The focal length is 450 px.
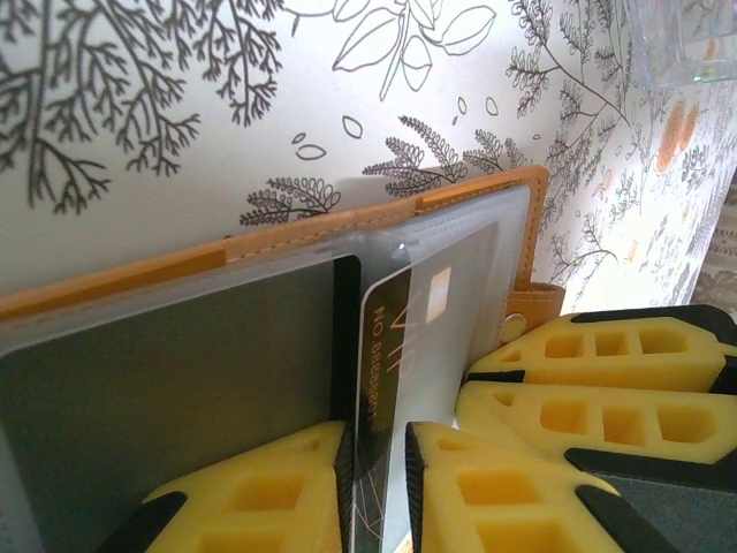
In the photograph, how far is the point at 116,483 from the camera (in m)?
0.060

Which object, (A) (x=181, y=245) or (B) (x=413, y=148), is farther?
(B) (x=413, y=148)

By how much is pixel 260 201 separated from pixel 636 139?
0.200 meters

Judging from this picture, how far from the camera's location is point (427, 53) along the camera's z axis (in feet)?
0.294

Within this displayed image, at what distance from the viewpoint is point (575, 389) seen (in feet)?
0.355

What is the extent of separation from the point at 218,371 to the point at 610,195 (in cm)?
19.6

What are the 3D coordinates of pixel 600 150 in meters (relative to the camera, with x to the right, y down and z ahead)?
(0.090, -0.050, 0.176)

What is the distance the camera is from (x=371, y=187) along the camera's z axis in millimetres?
90

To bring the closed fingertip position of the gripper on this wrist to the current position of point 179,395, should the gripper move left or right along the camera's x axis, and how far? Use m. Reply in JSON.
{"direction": "left", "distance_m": 0.029}

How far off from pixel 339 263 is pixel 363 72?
0.034 metres

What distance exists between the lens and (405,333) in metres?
0.086

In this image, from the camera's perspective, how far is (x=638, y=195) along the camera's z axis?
236 mm

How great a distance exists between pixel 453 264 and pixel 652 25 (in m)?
0.156

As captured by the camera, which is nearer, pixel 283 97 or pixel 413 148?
pixel 283 97

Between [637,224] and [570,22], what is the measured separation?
16.2cm

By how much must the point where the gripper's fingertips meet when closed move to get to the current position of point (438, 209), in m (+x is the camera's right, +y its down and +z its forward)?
(0.012, -0.049, 0.002)

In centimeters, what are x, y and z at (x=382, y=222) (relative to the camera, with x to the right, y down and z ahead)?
(0.2, -1.0, 8.5)

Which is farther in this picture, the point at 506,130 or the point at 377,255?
the point at 506,130

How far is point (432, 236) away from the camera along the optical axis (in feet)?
0.285

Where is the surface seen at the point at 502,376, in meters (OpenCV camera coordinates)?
(0.035, 0.027, 0.121)

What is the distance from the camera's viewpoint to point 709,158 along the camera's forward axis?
0.364m

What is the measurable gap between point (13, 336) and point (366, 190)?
0.060 m

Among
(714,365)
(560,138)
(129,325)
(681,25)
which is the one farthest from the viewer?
(681,25)

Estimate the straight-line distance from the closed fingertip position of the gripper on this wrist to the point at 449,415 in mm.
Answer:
31

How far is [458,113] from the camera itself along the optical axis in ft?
0.337

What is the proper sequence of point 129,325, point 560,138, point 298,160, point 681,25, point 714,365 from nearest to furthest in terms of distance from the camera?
point 129,325 < point 298,160 < point 714,365 < point 560,138 < point 681,25

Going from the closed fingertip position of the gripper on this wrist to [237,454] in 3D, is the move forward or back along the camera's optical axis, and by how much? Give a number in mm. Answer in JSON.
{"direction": "back", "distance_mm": 19}
